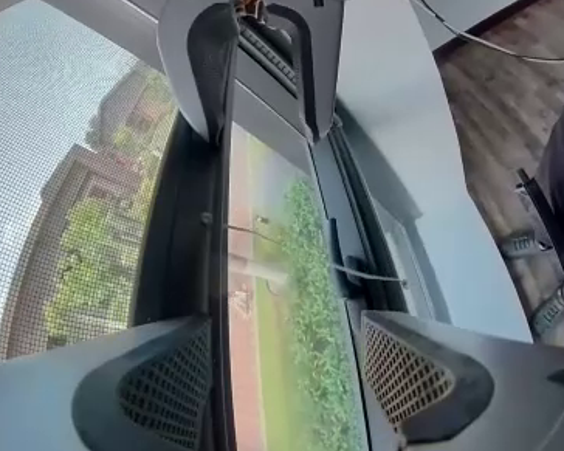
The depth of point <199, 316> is 8.3cm.
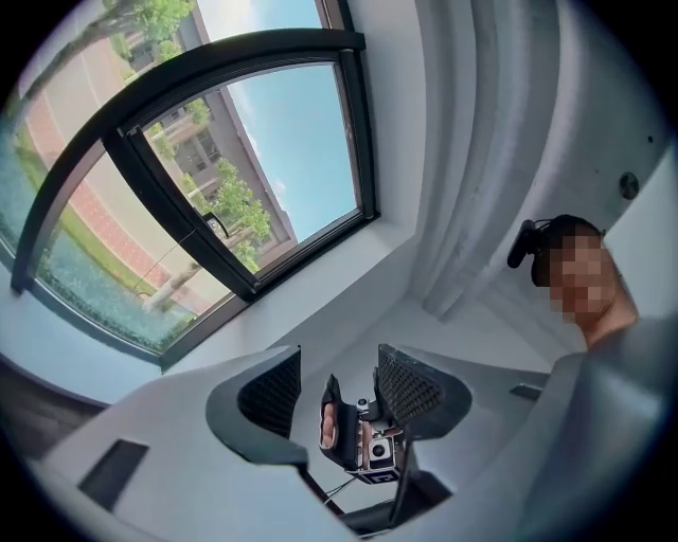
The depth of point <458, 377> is 5.4cm.
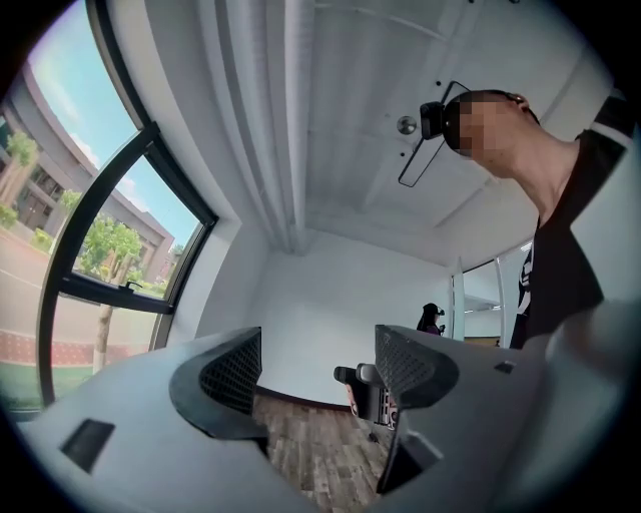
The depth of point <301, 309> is 192.7cm.
